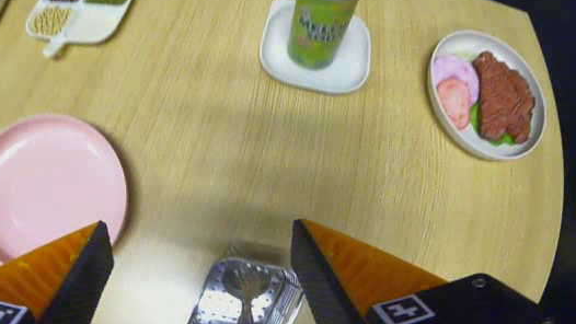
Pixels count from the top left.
| true distance the pink plate at (46, 187) to the wooden table at (193, 136) | 179 mm. |
| the divided snack tray at (82, 3) to pixel (290, 128) straight line | 347 mm. |
| camera distance the pink plate at (46, 187) minus pixel (48, 301) | 245 mm. |
